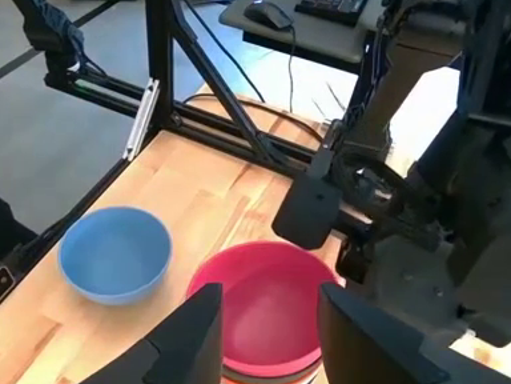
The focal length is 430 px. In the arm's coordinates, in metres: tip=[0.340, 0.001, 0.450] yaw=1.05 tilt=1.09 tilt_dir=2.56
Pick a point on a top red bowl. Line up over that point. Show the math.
Top red bowl: pixel (269, 274)
Spot straight below the gripper: below the picture
Error right in the picture ≈ 0.056 m
Error up in the picture ≈ 0.205 m
Picture right, in the arm's axes = (cos(yaw), sin(yaw)) = (cos(1.05), sin(1.05)) = (0.498, 0.867)
Picture up, in the arm's axes = (-sin(yaw), cos(yaw)) = (-0.867, 0.498)
Move = error right × picture right + error up × picture up = 0.056 × (0.498, 0.867) + 0.205 × (-0.867, 0.498) = (-0.150, 0.151) m
Target = tip + move = (0.340, 0.001) + (-0.150, 0.151) = (0.190, 0.152) m
Distance to move = √((-0.150)² + 0.151²) = 0.213 m
Lined up already (within 0.02 m)? 0.213 ≥ 0.02, so no
